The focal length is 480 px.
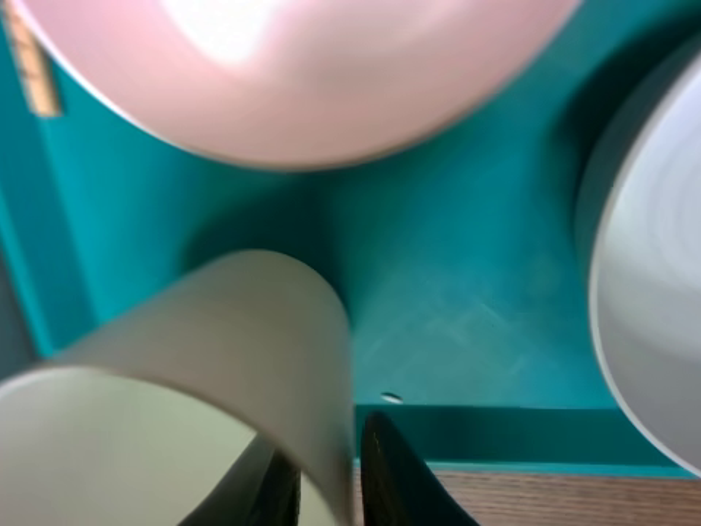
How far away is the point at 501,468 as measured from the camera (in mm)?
155

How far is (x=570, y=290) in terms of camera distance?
150 millimetres

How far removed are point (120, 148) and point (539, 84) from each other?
126mm

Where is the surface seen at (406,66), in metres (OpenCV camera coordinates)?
(0.015, -0.051, 0.124)

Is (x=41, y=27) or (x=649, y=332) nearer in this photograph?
(x=41, y=27)

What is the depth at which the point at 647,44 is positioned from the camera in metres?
0.123

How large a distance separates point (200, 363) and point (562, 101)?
0.114 m

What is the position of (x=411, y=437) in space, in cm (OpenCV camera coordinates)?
(2.1, 6.0, 16.5)

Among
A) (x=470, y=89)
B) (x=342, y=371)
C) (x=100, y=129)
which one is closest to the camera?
(x=470, y=89)

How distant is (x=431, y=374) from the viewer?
16.6cm

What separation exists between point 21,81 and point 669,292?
0.206 m

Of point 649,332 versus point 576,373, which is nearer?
point 649,332

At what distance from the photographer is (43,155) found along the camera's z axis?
0.150m

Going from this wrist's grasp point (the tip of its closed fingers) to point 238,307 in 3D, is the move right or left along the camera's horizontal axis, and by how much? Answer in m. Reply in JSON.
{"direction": "left", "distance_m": 0.020}

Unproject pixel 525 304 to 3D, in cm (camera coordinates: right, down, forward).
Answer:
(5.5, 1.3, 15.3)

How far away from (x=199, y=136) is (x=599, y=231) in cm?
8.4

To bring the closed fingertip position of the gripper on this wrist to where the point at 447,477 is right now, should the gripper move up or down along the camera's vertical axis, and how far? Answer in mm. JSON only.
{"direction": "down", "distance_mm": 49}

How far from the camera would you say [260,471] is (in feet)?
0.220

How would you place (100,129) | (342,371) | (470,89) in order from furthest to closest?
1. (100,129)
2. (342,371)
3. (470,89)

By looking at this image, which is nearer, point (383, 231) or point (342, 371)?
point (342, 371)

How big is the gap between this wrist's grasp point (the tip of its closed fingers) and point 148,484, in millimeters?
50

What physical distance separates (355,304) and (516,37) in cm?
9.5

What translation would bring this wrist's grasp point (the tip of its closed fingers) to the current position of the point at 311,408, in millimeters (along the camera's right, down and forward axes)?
(-3, -7, -4)

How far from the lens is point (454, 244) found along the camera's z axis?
14.8 centimetres

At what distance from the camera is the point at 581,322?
15.3 cm

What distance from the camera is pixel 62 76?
140mm

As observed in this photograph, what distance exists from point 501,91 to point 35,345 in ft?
0.578
